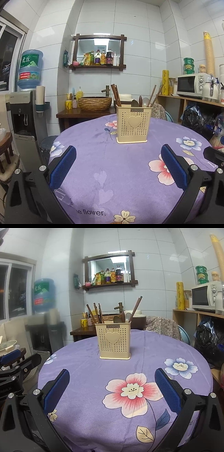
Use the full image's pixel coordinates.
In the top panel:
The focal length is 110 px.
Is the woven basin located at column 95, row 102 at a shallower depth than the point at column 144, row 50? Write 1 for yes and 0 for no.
1

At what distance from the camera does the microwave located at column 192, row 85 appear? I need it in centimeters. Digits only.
82.9

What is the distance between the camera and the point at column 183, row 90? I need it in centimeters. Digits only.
99.4

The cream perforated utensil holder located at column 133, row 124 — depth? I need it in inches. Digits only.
15.9

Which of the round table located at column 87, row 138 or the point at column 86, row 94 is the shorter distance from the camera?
round table located at column 87, row 138

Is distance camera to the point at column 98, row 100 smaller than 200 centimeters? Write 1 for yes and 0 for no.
1

